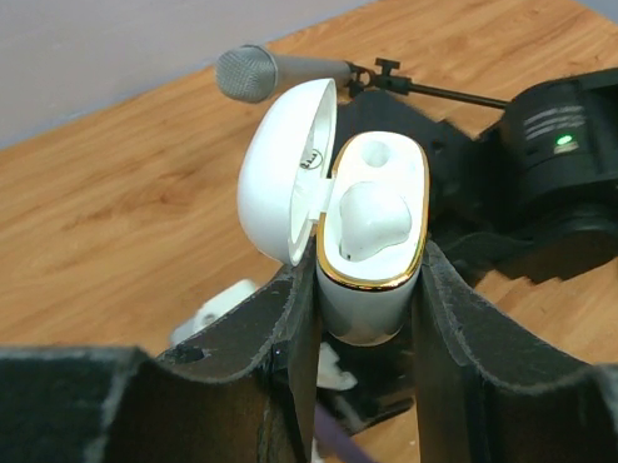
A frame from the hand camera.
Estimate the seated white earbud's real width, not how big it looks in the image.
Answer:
1.5 cm
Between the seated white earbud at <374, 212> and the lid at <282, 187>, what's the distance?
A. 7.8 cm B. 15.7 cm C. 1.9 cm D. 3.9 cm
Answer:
C
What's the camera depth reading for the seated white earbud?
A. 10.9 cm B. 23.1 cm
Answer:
A
